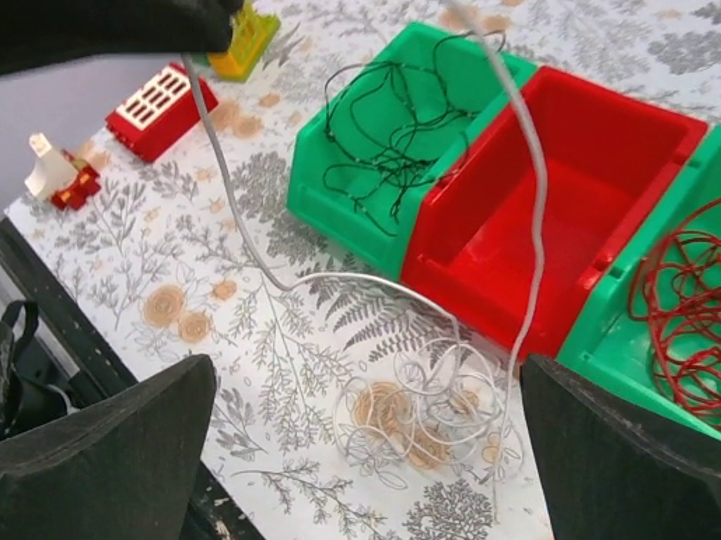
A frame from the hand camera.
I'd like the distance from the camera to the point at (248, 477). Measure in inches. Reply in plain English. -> The z-distance from the camera to the point at (248, 477) is 14.8 inches.
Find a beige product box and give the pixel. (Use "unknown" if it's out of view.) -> unknown
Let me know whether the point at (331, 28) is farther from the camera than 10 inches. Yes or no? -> Yes.
